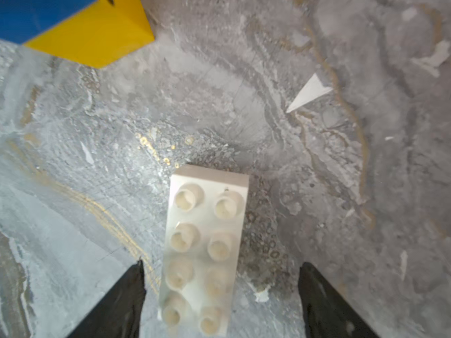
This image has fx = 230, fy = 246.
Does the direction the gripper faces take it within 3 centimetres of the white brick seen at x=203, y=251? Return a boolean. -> true
